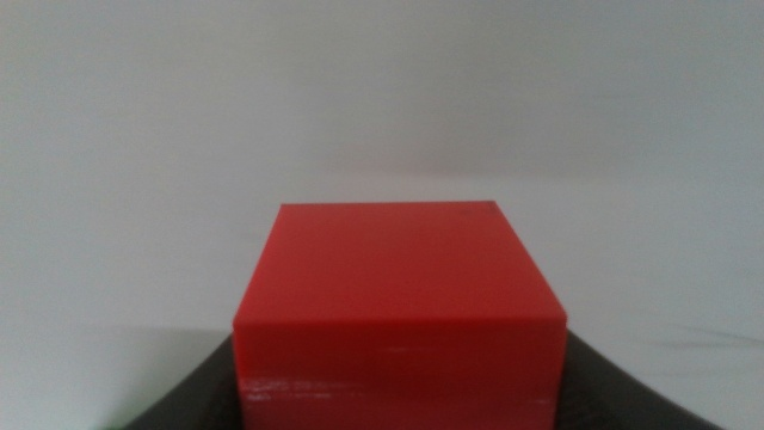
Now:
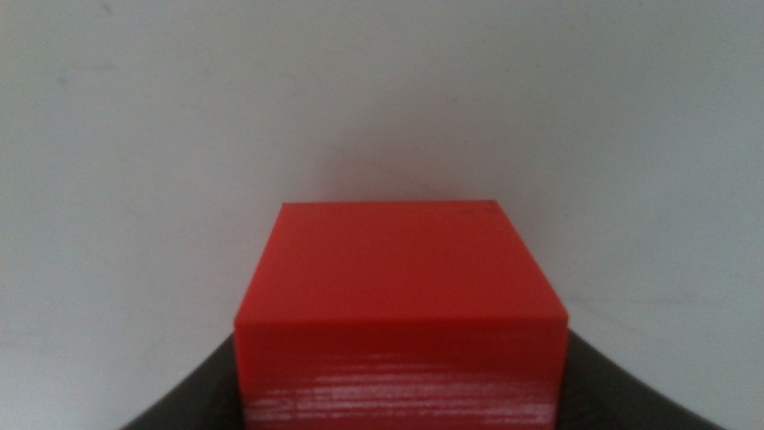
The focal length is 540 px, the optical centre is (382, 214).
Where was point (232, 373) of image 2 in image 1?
on the gripper
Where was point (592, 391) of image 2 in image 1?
on the gripper
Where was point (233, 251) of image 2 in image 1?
[699, 225]
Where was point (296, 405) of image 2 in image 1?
moved
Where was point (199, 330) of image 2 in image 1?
[659, 288]
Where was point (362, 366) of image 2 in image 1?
moved
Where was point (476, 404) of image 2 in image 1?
moved
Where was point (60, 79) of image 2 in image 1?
[607, 91]
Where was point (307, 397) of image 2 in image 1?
moved
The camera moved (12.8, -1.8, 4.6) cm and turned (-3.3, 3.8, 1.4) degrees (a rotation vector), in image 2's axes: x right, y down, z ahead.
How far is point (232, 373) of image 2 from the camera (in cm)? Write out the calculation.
In image 1: it moves with the camera, so can't triangulate
Depth ≈ 9.0 cm
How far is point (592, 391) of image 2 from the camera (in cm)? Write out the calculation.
In image 1: it moves with the camera, so can't triangulate
Depth ≈ 8.2 cm
